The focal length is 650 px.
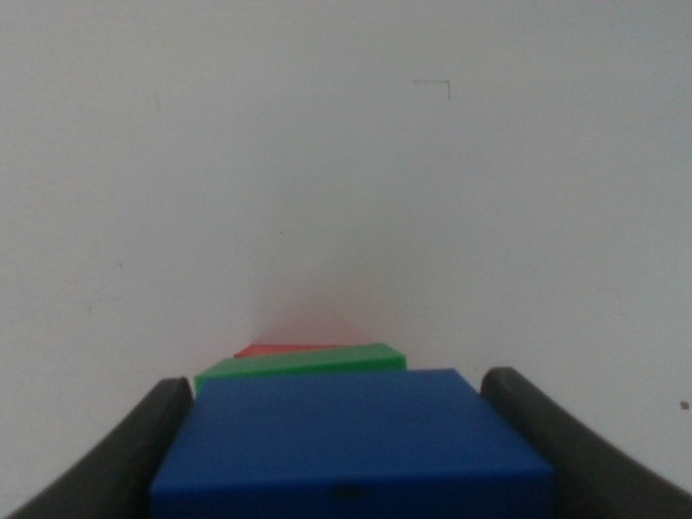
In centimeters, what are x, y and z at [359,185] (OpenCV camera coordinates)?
(0.5, -2.9, 25.6)

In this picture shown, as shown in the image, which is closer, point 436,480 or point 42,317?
point 436,480

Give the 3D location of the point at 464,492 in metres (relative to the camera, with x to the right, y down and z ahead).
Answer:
(0.017, 0.032, 0.092)

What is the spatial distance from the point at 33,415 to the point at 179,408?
164 mm

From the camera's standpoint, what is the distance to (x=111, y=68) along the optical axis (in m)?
0.251

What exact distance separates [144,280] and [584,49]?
0.196m

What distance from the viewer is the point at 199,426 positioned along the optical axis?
0.363 ft

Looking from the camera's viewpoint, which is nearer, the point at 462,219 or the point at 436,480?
the point at 436,480

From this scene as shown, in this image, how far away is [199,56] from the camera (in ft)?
0.833

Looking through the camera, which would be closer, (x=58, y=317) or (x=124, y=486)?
(x=124, y=486)

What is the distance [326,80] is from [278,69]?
19mm

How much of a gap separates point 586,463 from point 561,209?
0.625 ft

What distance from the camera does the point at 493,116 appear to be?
0.860ft

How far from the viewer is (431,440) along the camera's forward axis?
0.103 metres

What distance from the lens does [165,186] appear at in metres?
0.249

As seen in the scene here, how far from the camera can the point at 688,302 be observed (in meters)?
0.263

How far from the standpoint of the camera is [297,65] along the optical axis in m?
0.257

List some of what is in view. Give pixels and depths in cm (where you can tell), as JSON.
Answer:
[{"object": "green cube", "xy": [294, 365]}, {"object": "blue cube", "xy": [346, 441], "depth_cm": 10.3}]
